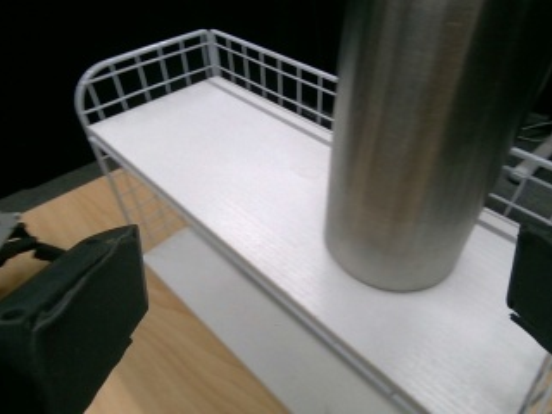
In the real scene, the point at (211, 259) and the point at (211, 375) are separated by 14.7 centimetres, point to point.
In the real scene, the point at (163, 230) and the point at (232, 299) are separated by 15.3 centimetres, point to point.
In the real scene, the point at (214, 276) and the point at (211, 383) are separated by 12.8 centimetres, point to point.
